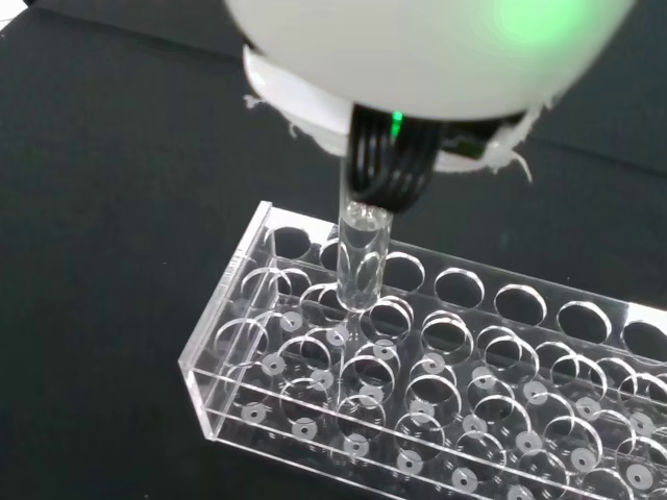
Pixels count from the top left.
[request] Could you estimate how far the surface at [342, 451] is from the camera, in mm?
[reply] 274 millimeters
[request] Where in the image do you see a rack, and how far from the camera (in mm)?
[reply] [417, 391], 288 millimeters
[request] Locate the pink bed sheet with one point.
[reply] There isn't a pink bed sheet in this view.
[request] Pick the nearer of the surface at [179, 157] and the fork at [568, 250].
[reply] I'd need a view that shows the fork, and this one doesn't.
